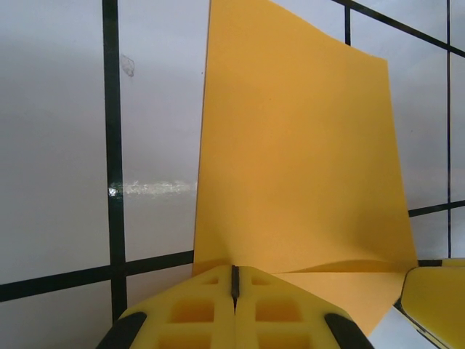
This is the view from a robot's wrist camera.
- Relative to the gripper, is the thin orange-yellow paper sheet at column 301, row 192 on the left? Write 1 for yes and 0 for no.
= 0
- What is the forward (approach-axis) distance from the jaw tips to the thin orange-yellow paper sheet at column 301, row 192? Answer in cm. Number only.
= 2.9
